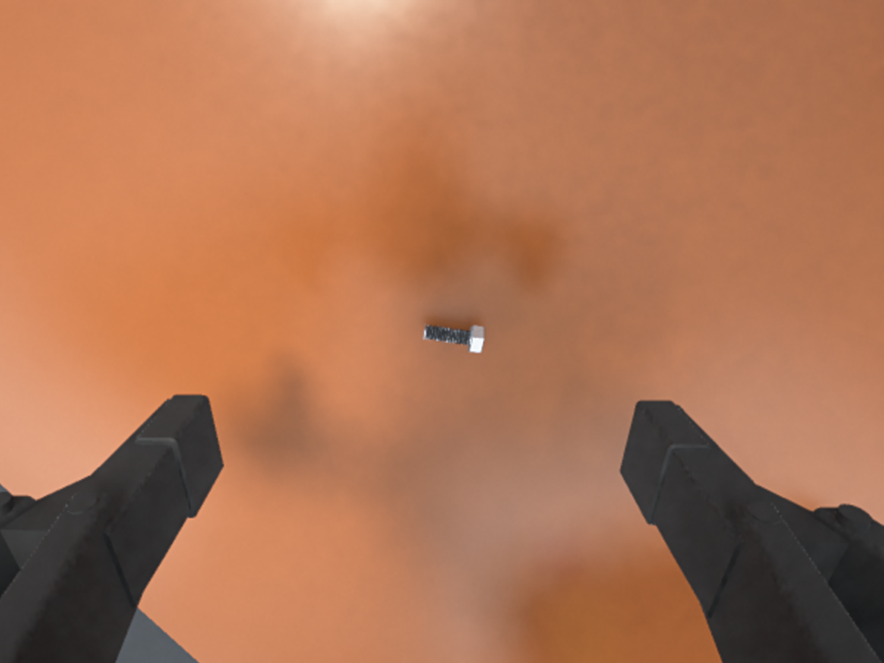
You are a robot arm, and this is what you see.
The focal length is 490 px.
### Need the left-right offset of the bolt wrt the fingertips.
0.5 inches to the right

### Work out how much the end effector should move sideways and vertically to point at the surface at (732, 169).
3.9 inches to the right / 2.2 inches up

### What's the remaining forward stroke to the bolt?
2.4 inches

### how to center the jaws on the surface at (521, 618)? left or right, up or down, how much
2.1 inches to the right / 6.7 inches down

### Work out how far left or right the surface at (50, 325) is from the claw.
5.5 inches to the left

